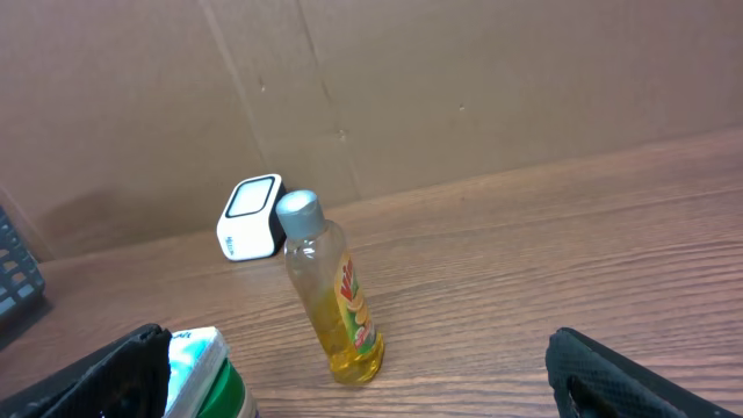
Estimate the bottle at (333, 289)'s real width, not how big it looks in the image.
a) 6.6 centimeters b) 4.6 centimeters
b
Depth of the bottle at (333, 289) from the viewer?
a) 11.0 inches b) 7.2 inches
a
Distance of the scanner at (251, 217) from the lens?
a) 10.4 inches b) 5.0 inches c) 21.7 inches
c
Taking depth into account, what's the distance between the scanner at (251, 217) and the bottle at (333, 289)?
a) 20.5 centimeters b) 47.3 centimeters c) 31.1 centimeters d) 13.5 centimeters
c
